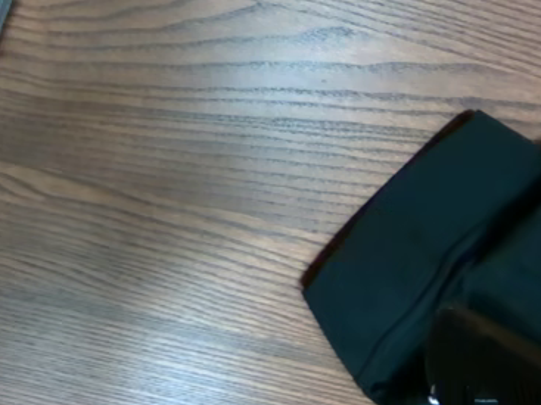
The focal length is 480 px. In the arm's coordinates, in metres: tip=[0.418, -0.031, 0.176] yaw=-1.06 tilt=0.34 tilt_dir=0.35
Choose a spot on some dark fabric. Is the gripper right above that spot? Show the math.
Dark fabric: pixel (522, 236)
Going straight down, the gripper lands at: (186, 172)
Offset right in the image ≈ 0.187 m
Offset up in the image ≈ -0.033 m
Image right, in the arm's axes = (cos(yaw), sin(yaw)) = (cos(-1.06), sin(-1.06)) = (0.489, -0.872)
Image up, in the arm's axes = (-sin(yaw), cos(yaw)) = (0.872, 0.489)
Move = offset right × image right + offset up × image up = 0.187 × (0.489, -0.872) + (-0.033) × (0.872, 0.489) = (0.063, -0.179) m
New position = tip + move = (0.418, -0.031) + (0.063, -0.179) = (0.481, -0.210) m
Length of the move = √(0.063² + (-0.179)²) = 0.190 m
Lined up (within 0.02 m)? 0.190 ≥ 0.02, so no
